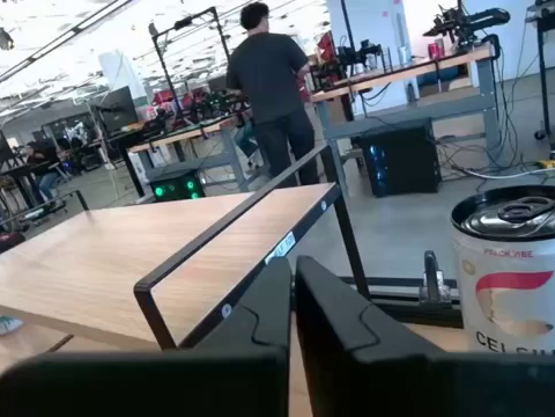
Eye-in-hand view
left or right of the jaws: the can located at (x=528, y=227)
right
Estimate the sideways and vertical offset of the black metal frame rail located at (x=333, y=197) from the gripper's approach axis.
2.1 in to the right / 1.8 in down
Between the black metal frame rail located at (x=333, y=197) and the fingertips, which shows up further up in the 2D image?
the black metal frame rail located at (x=333, y=197)
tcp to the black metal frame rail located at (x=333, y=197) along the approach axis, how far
7.8 in
